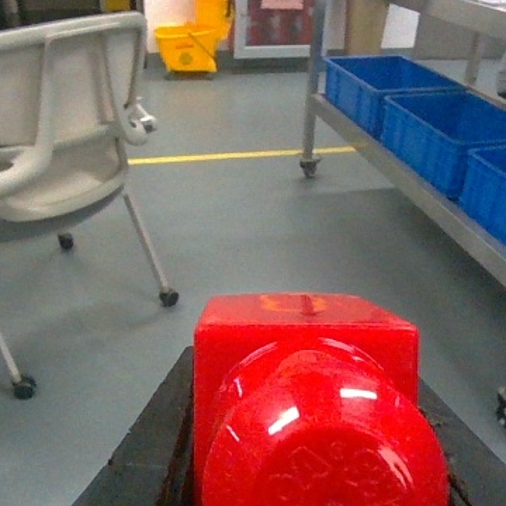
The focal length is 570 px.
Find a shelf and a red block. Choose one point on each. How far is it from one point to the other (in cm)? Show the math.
Shelf: pixel (479, 27), depth ≈ 132.5 cm
Red block: pixel (311, 418), depth ≈ 6.1 cm
Difference across the image ≈ 78.6 cm
Depth difference = 132.5 - 6.1 = 126.4 cm
Total distance = √(difference across the image² + depth difference²) = √(78.6² + 126.4²) = 148.8 cm
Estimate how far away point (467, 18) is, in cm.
136.0
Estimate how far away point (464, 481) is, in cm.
6.8
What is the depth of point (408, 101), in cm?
190.4
